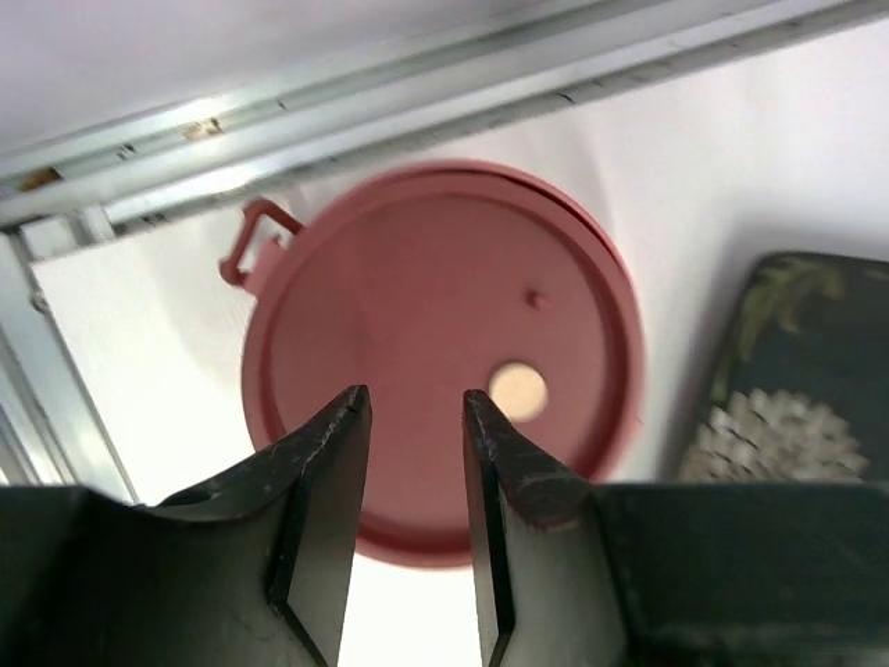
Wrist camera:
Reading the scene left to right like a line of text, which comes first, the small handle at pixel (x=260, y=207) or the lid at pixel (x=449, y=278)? the small handle
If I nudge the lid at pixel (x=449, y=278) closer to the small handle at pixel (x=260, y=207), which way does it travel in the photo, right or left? left
